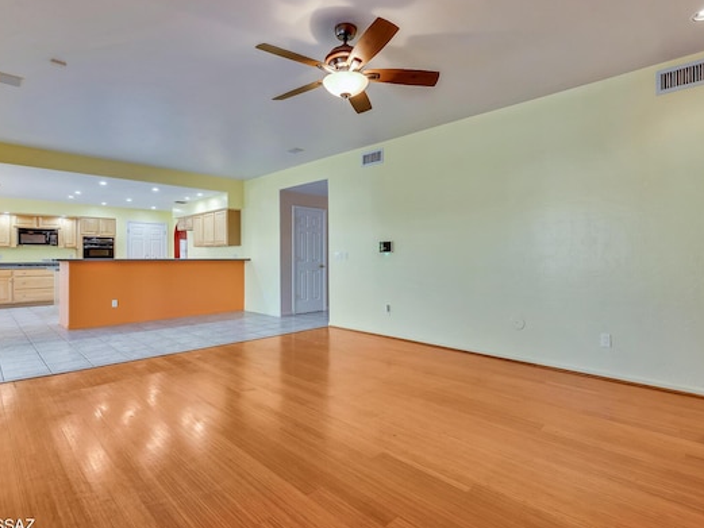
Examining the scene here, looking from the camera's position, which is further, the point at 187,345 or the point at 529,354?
the point at 187,345

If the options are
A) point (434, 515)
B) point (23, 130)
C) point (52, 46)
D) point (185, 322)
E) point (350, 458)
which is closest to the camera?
point (434, 515)

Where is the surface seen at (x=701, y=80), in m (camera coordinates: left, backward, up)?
(-2.78, -2.90, 1.46)

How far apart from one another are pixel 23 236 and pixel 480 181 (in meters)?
10.6

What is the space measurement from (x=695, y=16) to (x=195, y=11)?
131 inches

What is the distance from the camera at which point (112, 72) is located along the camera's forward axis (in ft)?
10.0

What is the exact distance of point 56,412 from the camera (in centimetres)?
264

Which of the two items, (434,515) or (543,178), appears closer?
(434,515)

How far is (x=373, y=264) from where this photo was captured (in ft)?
17.5

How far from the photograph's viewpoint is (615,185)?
10.8 feet

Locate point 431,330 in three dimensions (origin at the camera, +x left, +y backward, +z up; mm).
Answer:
(-1010, -4627, -838)

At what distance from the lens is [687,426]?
2453 mm

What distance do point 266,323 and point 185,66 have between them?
13.6ft

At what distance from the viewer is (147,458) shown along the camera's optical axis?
2.06 meters

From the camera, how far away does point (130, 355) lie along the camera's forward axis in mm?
4165

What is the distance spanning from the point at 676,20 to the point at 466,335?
3.21 metres

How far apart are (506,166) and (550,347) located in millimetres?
1948

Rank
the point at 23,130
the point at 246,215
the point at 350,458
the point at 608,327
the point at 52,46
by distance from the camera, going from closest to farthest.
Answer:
the point at 350,458, the point at 52,46, the point at 608,327, the point at 23,130, the point at 246,215

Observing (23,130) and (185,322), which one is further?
(185,322)

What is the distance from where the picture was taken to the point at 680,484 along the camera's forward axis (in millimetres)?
1846

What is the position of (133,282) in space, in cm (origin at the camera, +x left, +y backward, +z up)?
(385, -638, -33)

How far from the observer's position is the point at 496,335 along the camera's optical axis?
406 cm

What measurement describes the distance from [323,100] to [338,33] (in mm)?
1210
